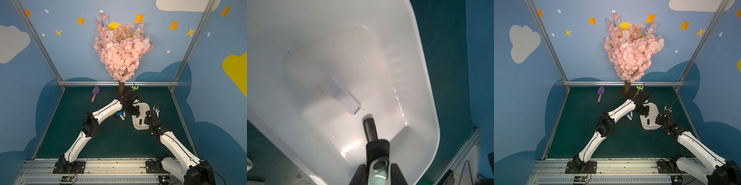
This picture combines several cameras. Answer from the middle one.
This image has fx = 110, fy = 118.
In the gripper frame, where vertically is the usb flash drive located at <377, 148> compared with the gripper's line of pointing? A rough figure will do. up 20 millimeters
From the camera, how far is the usb flash drive located at <377, 148>? A rough figure will do. 82 millimeters
Measure the sideways offset of the usb flash drive located at <377, 148> from the jaws. A rough figure will do. left 2 millimeters
